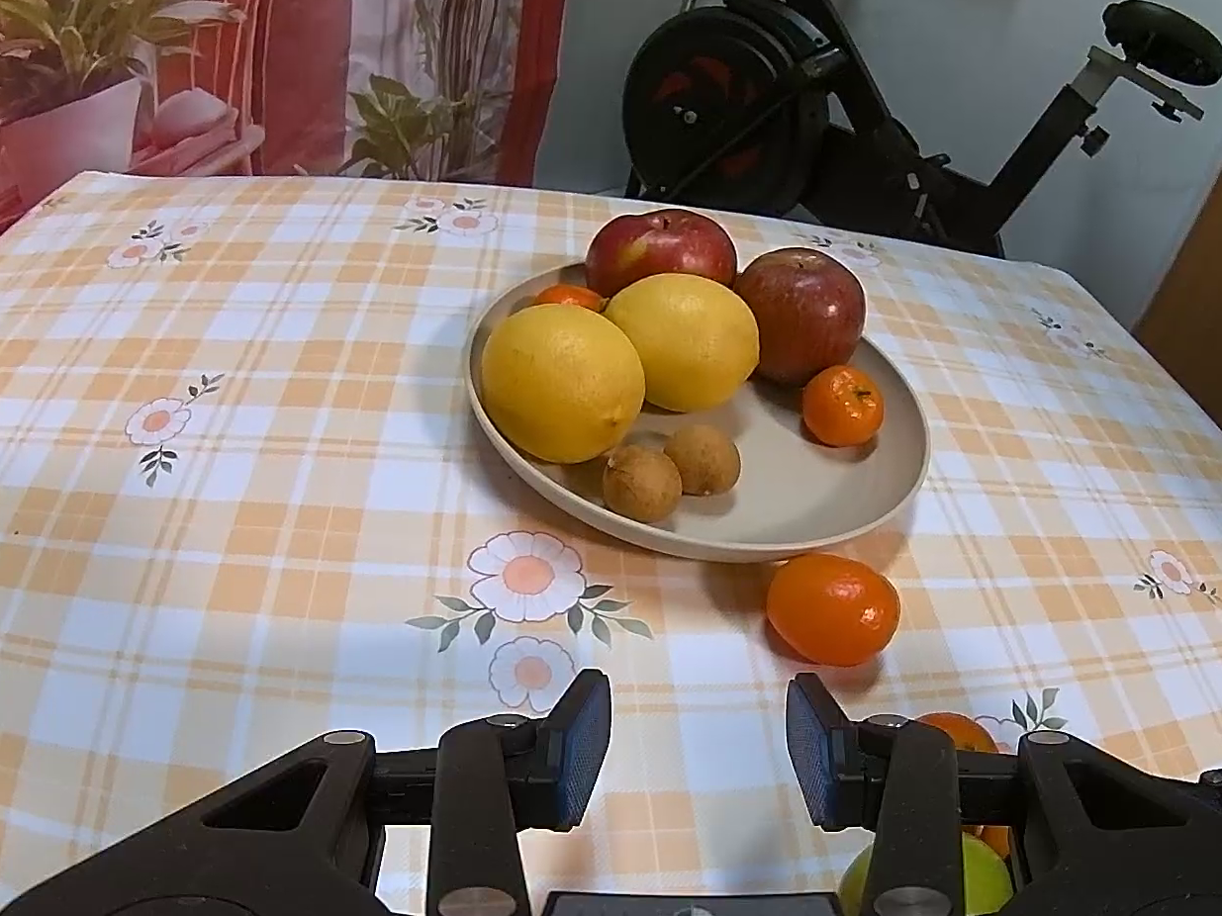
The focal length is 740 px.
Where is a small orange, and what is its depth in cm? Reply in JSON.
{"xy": [833, 609], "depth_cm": 22.7}
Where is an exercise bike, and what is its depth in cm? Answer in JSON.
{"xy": [728, 91], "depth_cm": 123.4}
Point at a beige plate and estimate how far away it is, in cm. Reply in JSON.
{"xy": [799, 498], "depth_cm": 29.6}
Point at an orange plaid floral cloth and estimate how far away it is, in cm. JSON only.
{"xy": [223, 519], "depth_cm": 22.7}
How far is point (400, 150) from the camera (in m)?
0.776
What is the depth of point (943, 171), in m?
1.089
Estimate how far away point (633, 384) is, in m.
0.259
